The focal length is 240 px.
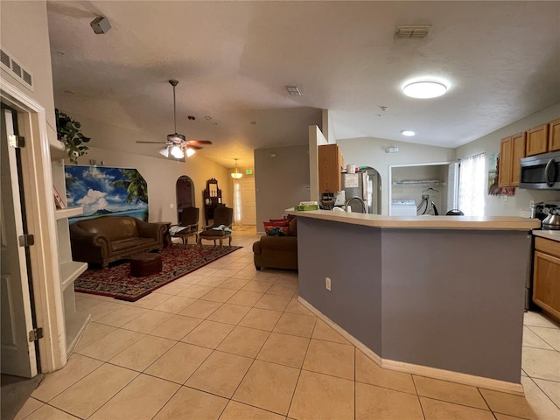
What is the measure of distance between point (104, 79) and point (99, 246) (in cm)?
280

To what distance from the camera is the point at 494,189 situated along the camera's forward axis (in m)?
3.93

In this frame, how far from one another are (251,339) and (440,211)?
7185 mm

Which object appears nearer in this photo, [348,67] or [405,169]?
[348,67]

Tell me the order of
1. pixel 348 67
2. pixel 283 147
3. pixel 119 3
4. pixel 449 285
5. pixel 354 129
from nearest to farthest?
pixel 449 285
pixel 119 3
pixel 348 67
pixel 354 129
pixel 283 147

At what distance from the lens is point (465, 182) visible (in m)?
5.05

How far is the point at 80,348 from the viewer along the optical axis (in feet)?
6.88

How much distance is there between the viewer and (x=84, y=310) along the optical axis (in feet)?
9.24

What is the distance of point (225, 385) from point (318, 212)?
164 centimetres

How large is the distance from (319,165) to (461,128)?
2583mm

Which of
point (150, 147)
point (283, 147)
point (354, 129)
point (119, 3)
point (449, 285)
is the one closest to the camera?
point (449, 285)

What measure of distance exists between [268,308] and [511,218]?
2.32 meters

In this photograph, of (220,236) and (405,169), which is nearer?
(220,236)

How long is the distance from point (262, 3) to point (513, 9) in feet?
5.46

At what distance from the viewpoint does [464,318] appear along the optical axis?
1.60 meters

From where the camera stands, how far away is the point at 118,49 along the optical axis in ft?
8.99

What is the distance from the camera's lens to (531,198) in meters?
3.14

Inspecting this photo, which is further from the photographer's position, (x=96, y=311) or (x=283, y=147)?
(x=283, y=147)

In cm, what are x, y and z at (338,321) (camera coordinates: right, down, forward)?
(56, 107, 227)

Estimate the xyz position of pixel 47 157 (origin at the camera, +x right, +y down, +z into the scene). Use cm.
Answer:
(-177, -40, 181)

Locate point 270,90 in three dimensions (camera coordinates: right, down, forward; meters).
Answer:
(-0.14, -1.83, 3.63)

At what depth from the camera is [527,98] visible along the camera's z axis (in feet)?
8.66

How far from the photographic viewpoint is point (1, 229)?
1681mm
